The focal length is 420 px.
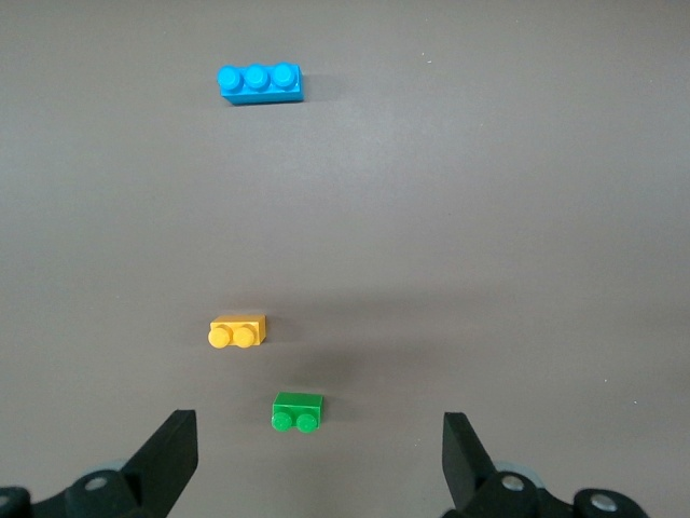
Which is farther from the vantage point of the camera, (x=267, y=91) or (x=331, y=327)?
(x=331, y=327)

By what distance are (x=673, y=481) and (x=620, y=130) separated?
0.494 metres

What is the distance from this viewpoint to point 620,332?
55.9 centimetres

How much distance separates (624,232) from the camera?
1.775 ft

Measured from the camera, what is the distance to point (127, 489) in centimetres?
10.2

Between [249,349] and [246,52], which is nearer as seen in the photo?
[246,52]

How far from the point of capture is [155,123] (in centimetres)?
53.6

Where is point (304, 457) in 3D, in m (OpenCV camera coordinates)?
(-0.062, 0.275, 0.593)

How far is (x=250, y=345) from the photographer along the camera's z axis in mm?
573

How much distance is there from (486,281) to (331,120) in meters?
0.291

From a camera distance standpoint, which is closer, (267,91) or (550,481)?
(267,91)

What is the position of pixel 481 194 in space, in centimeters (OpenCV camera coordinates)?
(17.2, -8.9, 53.9)

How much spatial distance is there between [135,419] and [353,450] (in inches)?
12.33

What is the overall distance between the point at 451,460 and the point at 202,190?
0.494 metres

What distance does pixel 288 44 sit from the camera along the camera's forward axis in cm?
52.0

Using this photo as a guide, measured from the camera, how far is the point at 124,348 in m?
0.577

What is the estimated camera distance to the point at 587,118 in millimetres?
524
